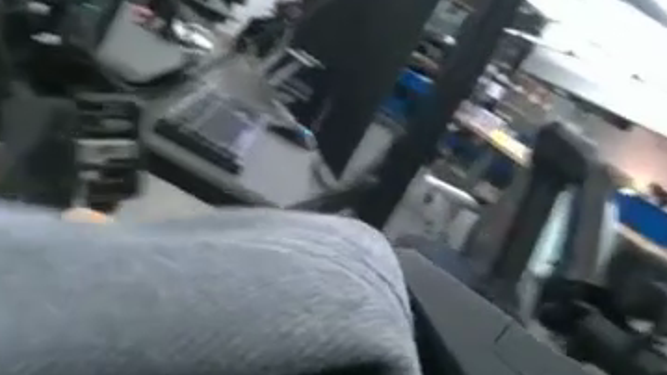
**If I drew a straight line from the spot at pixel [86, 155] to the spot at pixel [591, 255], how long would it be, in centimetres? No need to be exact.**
49 cm

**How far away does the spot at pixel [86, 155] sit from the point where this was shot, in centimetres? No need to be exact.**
30 cm

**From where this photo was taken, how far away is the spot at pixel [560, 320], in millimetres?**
585 mm

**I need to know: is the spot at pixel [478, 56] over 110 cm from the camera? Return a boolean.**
False

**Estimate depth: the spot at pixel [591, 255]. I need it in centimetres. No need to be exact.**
60 cm

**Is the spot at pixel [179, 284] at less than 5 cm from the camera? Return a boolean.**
False

